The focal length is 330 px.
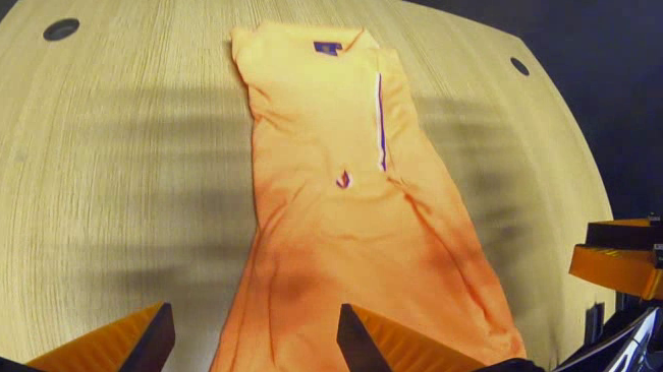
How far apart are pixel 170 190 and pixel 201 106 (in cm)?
11.2

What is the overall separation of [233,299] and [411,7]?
2.168 feet

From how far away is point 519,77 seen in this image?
578mm

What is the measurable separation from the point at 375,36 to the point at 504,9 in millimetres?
437

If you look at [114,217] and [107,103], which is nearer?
[114,217]

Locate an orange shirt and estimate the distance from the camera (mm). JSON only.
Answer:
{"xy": [342, 253], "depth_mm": 285}

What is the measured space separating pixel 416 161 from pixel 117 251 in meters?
0.318

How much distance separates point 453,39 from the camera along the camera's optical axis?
0.551m

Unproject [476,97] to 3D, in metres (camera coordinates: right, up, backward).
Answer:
(0.241, 0.156, -0.474)

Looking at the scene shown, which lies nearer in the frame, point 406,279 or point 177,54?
point 406,279

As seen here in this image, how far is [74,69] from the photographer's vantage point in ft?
0.911

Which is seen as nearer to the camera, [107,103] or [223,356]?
[223,356]

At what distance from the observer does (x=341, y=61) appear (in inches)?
15.14

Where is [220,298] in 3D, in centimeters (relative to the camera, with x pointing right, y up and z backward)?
(-8.7, -10.7, -24.2)

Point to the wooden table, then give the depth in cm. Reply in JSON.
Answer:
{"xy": [62, 191], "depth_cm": 22.4}

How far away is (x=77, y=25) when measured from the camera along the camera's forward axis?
1.000 ft

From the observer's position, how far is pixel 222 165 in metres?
0.291

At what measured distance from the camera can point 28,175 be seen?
0.214m

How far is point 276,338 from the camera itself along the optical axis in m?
0.236
